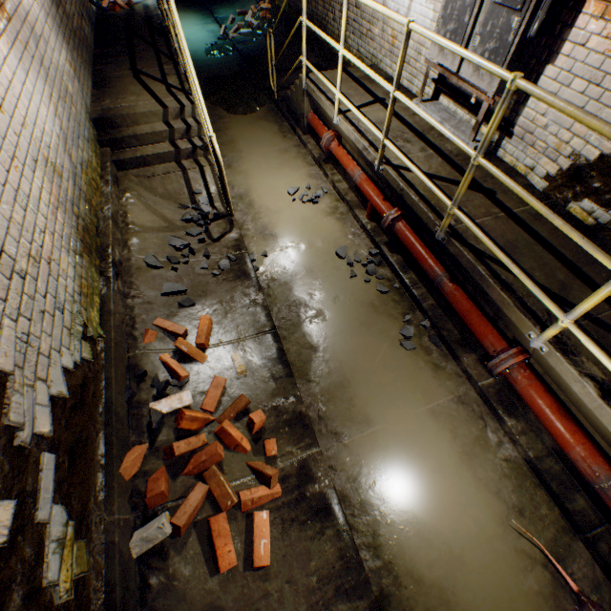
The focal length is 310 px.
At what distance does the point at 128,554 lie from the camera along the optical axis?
72.7 inches

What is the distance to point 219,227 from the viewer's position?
4168 mm

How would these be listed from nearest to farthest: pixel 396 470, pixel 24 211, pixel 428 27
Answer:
pixel 24 211 < pixel 396 470 < pixel 428 27

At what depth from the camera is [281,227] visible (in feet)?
14.4

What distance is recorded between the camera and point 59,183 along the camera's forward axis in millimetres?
2641

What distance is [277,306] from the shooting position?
11.8 feet

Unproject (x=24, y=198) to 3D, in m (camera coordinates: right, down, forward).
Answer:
(-1.89, -0.72, 2.06)

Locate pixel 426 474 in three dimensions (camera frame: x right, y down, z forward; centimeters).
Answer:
(104, 145, 262)

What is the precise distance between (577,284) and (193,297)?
3623mm

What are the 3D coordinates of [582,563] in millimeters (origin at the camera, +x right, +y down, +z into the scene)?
(2082, 1938, 2293)

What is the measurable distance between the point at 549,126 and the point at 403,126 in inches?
64.7

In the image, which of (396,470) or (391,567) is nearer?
(391,567)

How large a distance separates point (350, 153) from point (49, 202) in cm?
385

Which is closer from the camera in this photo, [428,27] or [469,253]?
[469,253]

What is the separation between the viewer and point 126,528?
75.0 inches

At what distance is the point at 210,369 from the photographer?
2918mm

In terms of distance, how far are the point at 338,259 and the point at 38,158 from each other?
3.07 metres

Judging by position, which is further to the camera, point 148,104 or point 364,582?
point 148,104

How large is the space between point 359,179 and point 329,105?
123 centimetres

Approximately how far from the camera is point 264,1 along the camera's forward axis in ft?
30.0

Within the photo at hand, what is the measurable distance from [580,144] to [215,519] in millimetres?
4432

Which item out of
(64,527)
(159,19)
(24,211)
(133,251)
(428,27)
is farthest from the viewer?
(159,19)

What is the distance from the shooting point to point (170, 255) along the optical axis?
367 cm
